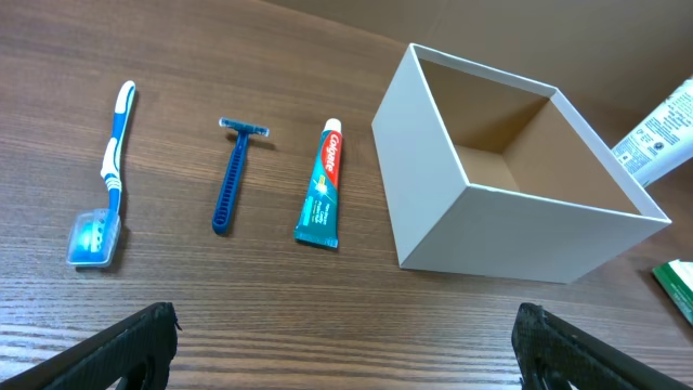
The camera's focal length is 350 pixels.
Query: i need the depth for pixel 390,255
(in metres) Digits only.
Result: 0.292
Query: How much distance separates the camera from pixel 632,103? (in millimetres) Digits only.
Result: 754
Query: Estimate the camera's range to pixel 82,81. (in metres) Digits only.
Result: 0.309
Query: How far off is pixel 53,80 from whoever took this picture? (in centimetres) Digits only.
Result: 29.8
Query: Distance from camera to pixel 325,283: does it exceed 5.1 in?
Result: Yes.
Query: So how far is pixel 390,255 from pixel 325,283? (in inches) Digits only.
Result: 2.5
